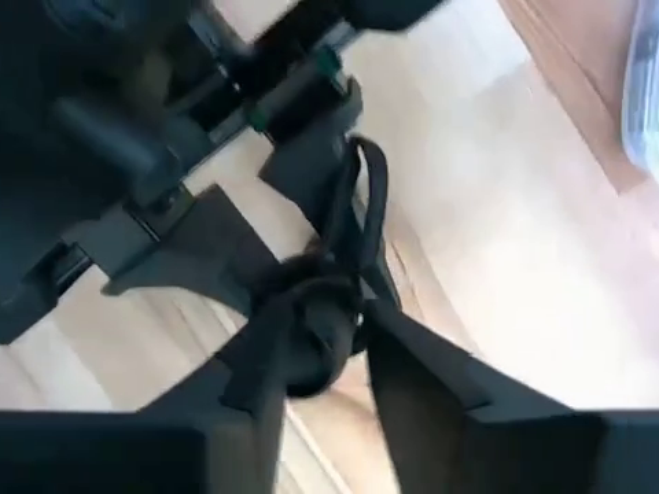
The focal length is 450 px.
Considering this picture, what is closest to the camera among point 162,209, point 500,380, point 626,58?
point 500,380

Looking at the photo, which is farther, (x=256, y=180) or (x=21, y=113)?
(x=256, y=180)

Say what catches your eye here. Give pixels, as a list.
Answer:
- tangled cord [326, 297]

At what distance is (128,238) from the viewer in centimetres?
13.3

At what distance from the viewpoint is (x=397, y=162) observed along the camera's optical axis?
213 millimetres

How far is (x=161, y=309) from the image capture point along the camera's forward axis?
241mm

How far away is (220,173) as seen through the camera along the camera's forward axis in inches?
8.87

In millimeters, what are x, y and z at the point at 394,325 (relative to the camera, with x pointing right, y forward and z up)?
(13, 90, -16)

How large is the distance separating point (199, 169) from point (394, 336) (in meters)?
0.173

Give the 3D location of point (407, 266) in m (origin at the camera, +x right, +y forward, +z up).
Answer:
(0.037, 0.221, -0.010)

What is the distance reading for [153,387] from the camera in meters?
0.249

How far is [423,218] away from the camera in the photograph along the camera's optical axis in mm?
216

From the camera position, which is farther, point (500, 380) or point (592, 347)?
point (592, 347)

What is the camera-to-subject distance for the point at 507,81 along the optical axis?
201 millimetres

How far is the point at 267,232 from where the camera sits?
0.227m

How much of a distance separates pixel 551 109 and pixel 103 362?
26.6cm

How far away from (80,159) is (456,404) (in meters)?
0.077

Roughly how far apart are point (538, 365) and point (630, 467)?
0.199 meters
